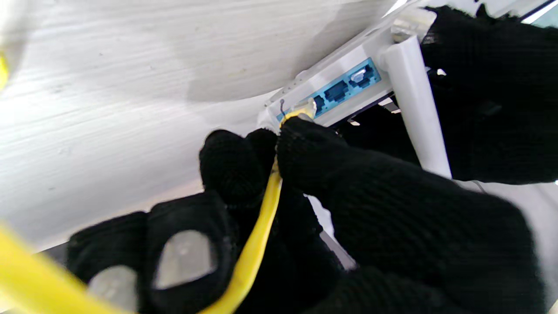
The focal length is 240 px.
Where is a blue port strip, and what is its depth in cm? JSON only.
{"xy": [361, 76], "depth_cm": 13.2}
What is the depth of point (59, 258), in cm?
35.0
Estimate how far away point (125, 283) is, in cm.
6.2
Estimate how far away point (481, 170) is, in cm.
12.4
